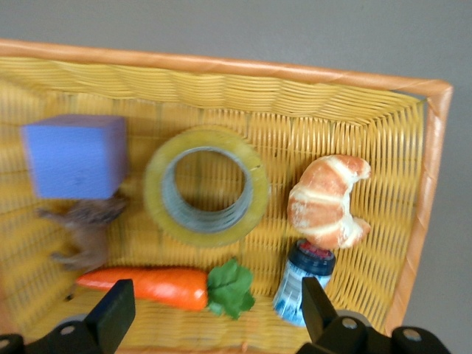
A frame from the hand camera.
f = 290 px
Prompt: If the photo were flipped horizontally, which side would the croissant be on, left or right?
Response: Left.

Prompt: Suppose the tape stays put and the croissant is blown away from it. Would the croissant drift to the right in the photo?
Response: Yes.

